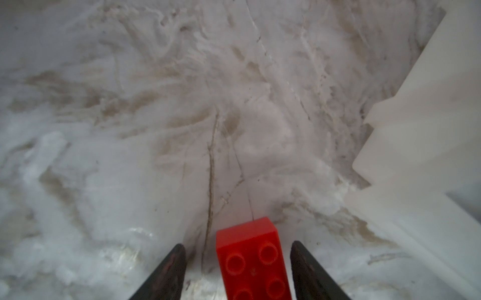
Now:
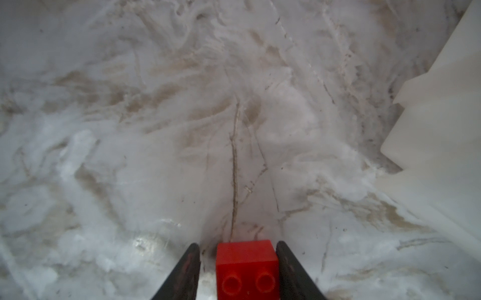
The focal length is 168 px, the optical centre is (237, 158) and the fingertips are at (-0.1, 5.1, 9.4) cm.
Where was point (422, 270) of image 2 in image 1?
[391, 285]
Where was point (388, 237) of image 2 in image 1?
[359, 252]
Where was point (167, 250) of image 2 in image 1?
[136, 262]
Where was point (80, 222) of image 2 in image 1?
[41, 229]
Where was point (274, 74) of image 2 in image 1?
[254, 89]
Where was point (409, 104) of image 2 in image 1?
[378, 125]
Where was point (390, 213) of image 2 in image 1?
[361, 228]
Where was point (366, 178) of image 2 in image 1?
[339, 193]
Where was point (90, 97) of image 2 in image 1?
[63, 98]
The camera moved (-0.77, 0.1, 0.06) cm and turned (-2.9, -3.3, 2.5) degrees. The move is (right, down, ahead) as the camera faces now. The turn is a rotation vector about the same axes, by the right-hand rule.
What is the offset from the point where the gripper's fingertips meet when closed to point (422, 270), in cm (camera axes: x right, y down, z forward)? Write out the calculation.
Match in image 1: (391, 285)
Lens distortion: small
With the camera's turn undone = (391, 285) rotated by (2.9, 3.3, -2.5) degrees = (409, 272)
Disparity in x = 409 - 422 = -13 px
Pixels from centre = 409 - 237 = 172 px
Depth = (focal length × move right - pixels from centre × move ahead) / disparity = (168 × (-0.77) - 172 × 0.06) / (-13) = (-129.36 - 10.32) / (-13) = -139.68 / (-13) = 10.7 cm
Right of the camera ≈ 11.9 cm
Down from the camera ≈ 6.7 cm
From the fingertips = (right, down, depth) - fingertips = (11.9, 6.7, 10.7) - (-0.1, 5.1, 9.4) = (12.0, 1.6, 1.3) cm
Between the fingers? no
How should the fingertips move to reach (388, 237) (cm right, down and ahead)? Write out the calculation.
Match in image 1: (359, 252)
Lens distortion: small
With the camera's turn undone = (359, 252) rotated by (2.9, 3.3, -2.5) degrees = (375, 239)
Disparity in x = 375 - 388 = -13 px
Pixels from centre = 375 - 237 = 138 px
Depth = (focal length × move right - pixels from centre × move ahead) / disparity = (168 × (-0.77) - 138 × 0.06) / (-13) = (-129.36 - 8.28) / (-13) = -137.64 / (-13) = 10.6 cm
Right of the camera ≈ 9.6 cm
Down from the camera ≈ 4.6 cm
From the fingertips = (right, down, depth) - fingertips = (9.6, 4.6, 10.6) - (-0.1, 5.1, 9.4) = (9.7, -0.5, 1.2) cm
Between the fingers? no
